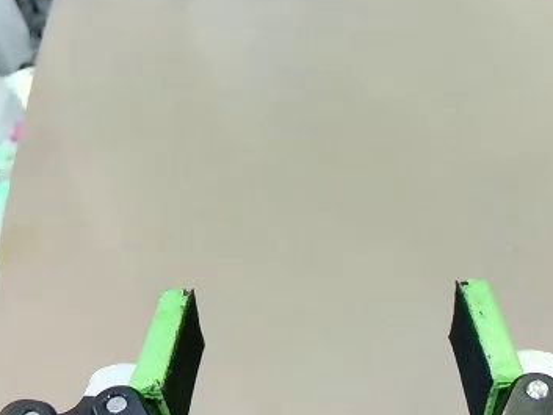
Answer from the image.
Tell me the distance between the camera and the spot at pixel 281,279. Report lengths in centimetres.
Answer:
About 39 centimetres.
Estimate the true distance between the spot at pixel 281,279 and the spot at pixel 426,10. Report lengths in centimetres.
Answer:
About 34 centimetres.
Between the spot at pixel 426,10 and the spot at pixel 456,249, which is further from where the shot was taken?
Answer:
The spot at pixel 426,10.
